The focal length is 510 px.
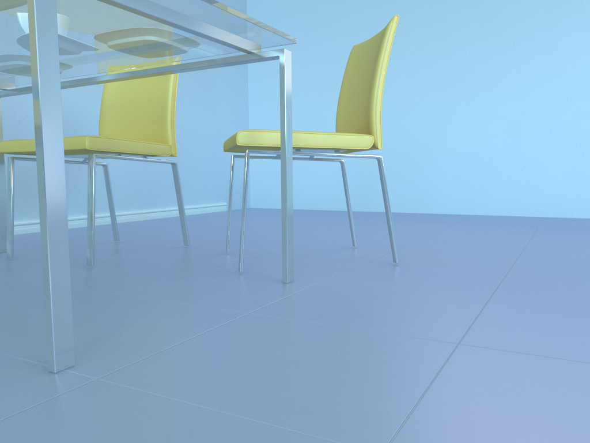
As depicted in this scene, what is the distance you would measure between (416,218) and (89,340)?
2.40 m

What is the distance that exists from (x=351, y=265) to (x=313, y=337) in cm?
66

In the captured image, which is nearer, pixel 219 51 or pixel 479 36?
pixel 219 51

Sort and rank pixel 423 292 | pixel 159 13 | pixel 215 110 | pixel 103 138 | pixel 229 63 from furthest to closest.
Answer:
pixel 215 110
pixel 103 138
pixel 229 63
pixel 423 292
pixel 159 13

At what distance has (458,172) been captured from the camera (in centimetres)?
320

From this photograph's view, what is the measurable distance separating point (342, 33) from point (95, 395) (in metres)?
3.34

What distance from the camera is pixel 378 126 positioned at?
4.68 ft

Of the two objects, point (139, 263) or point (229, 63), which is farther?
point (139, 263)

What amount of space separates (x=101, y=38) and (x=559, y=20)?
8.63 ft

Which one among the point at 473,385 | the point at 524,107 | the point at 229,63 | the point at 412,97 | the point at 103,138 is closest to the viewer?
the point at 473,385

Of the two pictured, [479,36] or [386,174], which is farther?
[386,174]

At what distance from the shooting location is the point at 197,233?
2.31 metres

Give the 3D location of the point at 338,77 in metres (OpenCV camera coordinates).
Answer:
(0.30, -1.01, 3.58)

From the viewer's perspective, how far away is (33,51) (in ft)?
2.13

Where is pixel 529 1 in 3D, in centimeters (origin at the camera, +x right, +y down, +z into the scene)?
(133, -125, 291)

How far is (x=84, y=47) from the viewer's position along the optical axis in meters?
1.25

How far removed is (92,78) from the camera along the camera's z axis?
150cm

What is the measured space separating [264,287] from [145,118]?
96cm

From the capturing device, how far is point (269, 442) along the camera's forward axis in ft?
1.65

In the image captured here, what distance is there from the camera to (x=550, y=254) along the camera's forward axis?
162cm

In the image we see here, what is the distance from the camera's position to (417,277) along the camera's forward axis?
50.7 inches

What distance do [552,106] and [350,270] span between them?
2136 millimetres

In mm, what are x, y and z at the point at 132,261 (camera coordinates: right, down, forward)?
(-504, 124, 1581)
